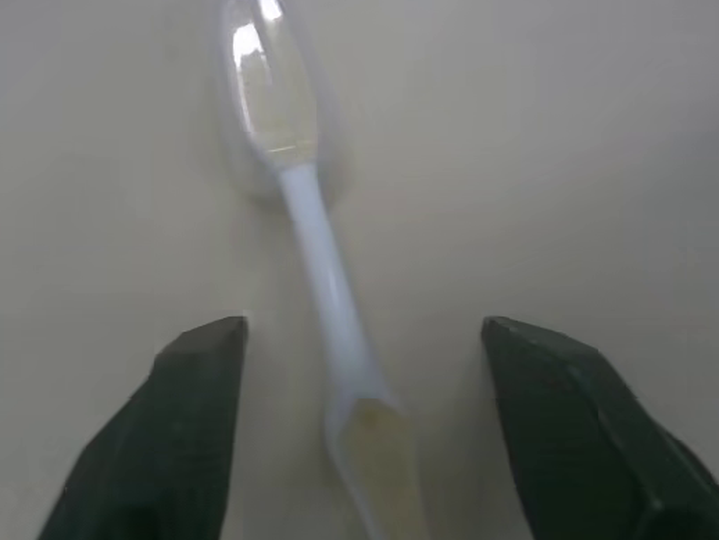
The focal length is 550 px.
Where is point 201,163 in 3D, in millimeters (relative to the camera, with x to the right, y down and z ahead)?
(-33, -22, 113)

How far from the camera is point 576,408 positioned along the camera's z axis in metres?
0.07

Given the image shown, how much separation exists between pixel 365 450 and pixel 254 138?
63 mm

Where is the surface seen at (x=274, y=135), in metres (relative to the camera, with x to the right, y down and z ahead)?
(-0.017, -0.026, 0.108)

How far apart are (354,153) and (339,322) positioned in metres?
0.03

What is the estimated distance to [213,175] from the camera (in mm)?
112

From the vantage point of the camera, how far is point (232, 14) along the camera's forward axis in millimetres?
111

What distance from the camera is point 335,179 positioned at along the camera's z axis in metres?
0.11

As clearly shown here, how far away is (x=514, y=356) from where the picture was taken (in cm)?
8.9

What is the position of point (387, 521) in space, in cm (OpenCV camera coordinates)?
(0.5, 4.3, 9.2)

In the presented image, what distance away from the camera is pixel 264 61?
0.358ft

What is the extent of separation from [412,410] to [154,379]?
47 millimetres

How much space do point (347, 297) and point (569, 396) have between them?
4.2 cm

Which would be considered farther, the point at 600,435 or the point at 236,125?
the point at 236,125

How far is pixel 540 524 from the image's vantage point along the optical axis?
0.253 ft

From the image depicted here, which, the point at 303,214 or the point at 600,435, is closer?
the point at 600,435

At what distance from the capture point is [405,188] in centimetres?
10.6

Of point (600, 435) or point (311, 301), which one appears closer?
point (600, 435)

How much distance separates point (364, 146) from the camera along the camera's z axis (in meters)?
0.11

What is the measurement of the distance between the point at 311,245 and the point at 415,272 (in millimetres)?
20

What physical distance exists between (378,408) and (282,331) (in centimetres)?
2.4
